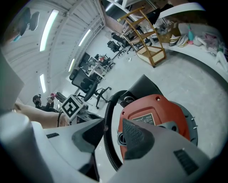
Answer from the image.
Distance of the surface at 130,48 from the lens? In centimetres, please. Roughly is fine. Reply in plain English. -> As far as I can tell, the surface at 130,48 is 197 centimeters from the camera.
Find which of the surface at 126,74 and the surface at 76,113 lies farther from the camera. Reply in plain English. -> Of the surface at 126,74 and the surface at 76,113, the one sitting further away is the surface at 126,74.
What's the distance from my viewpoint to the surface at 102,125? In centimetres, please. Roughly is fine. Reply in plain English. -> The distance from the camera to the surface at 102,125 comes out to 10 centimeters.
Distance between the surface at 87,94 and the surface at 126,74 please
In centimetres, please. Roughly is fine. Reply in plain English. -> From the surface at 87,94 to the surface at 126,74 it is 107 centimeters.
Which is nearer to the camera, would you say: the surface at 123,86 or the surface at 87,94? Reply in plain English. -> For the surface at 123,86 versus the surface at 87,94, closer to the camera is the surface at 123,86.
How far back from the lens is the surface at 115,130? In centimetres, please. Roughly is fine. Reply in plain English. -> Along the camera's viewing axis, the surface at 115,130 is 66 centimeters out.
